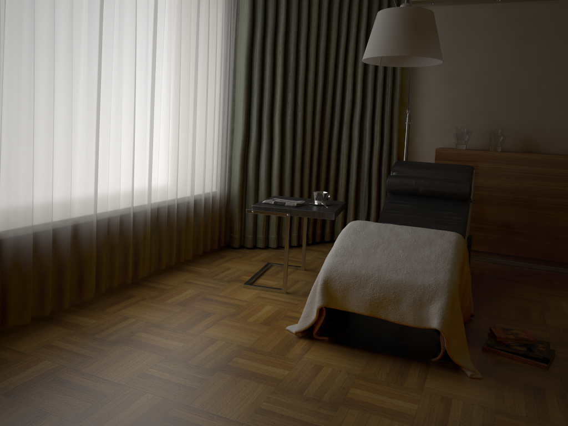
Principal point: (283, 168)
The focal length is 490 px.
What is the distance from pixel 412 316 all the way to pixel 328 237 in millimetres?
2255

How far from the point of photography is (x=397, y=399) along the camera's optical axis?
1.86m

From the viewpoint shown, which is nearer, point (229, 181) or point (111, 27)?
point (111, 27)

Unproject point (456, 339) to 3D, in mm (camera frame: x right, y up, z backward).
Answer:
(735, -729, -2092)

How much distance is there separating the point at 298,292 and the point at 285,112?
1.58 metres

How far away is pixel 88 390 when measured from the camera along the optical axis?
1.81 m

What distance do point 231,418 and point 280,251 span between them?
2318 mm

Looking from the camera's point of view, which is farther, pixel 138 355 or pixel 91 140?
pixel 91 140

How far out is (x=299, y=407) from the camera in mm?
1770

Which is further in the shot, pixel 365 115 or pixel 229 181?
pixel 365 115

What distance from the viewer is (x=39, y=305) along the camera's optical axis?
2367 mm

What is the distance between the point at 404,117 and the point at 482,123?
685 mm

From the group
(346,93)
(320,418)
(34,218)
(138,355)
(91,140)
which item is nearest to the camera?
(320,418)

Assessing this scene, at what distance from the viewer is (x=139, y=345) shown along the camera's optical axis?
220 cm

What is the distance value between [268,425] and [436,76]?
3.59 m

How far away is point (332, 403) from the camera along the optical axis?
5.94 feet

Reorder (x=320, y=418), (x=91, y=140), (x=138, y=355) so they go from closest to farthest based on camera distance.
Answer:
(x=320, y=418) < (x=138, y=355) < (x=91, y=140)

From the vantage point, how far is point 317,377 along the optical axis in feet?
6.54

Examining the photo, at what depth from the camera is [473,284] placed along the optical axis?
3350 mm

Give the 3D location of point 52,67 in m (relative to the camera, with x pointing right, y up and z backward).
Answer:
(-1.08, 0.48, -2.29)

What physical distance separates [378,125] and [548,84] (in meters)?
1.44

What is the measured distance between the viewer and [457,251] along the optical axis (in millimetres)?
2332

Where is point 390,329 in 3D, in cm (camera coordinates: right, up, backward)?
(54, -83, -251)
